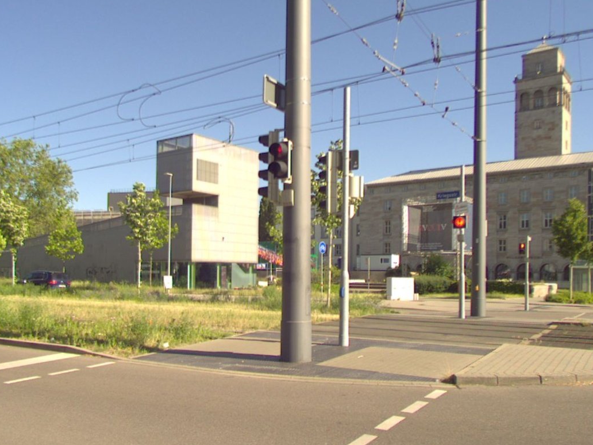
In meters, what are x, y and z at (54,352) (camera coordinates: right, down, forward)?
(-4.28, 2.23, 9.63)

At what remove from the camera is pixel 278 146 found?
29.9ft

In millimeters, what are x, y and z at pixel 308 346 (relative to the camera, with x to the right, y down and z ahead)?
(173, 1779, 8481)

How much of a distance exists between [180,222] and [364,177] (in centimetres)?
4094

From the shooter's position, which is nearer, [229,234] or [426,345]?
[426,345]

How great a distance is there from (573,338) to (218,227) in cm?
4177

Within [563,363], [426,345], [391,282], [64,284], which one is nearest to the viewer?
[563,363]

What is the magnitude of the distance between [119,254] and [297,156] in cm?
4893

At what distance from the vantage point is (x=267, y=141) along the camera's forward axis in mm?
9117

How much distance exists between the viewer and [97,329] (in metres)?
11.9

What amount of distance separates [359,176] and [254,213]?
46428mm

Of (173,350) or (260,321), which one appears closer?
(173,350)

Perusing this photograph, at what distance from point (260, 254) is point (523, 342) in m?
50.0

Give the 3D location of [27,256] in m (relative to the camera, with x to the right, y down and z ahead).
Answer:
(-31.15, 3.71, 63.24)

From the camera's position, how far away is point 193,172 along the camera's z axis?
49.7 m

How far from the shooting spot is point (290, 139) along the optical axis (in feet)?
28.6

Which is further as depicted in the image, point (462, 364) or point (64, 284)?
point (64, 284)

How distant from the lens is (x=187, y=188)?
49641 millimetres

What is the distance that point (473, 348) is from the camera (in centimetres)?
1001

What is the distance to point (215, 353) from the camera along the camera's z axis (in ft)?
31.1

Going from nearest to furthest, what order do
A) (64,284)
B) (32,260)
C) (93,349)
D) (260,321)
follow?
(93,349) < (260,321) < (64,284) < (32,260)

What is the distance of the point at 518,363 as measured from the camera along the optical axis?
804 centimetres

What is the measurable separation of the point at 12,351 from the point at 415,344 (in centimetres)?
731
